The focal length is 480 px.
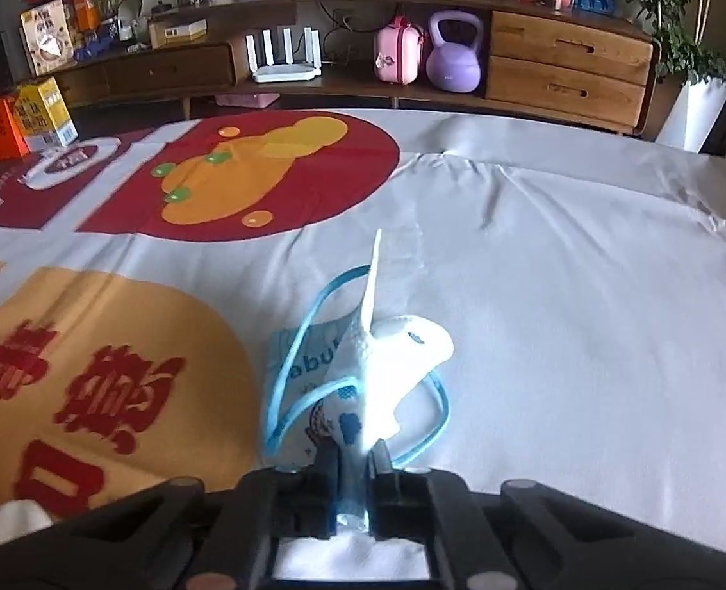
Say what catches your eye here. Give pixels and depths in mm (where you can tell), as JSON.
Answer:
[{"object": "white cloth", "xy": [15, 525]}, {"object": "blue face mask", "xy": [358, 362], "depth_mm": 131}]

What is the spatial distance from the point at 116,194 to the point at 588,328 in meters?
0.339

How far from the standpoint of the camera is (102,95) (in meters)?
1.630

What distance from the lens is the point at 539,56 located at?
4.002 ft

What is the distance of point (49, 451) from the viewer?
0.551 feet

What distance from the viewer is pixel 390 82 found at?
4.782 ft

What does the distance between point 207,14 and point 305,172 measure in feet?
5.090

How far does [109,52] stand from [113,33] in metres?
0.201

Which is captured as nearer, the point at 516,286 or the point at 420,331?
the point at 420,331

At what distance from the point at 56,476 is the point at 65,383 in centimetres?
5.4

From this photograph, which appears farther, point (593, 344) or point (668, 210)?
point (668, 210)

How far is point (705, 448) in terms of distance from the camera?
0.533 feet

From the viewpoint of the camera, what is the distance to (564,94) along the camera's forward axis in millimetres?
1273

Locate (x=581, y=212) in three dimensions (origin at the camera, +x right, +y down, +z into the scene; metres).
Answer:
(0.146, -0.057, 0.294)

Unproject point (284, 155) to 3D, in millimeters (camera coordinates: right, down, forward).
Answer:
(-60, -109, 357)

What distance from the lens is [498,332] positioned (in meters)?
0.217

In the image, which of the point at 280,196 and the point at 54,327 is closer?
the point at 54,327

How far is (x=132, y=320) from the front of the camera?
23.0 centimetres
